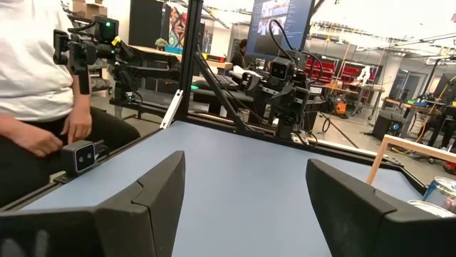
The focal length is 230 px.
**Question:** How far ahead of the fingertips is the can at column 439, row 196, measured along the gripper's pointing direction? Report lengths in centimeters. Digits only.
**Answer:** 15.3

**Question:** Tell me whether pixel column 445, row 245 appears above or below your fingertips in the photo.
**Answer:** Below

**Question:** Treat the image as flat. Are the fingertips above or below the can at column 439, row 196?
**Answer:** Above

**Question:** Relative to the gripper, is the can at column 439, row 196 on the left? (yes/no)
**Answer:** No

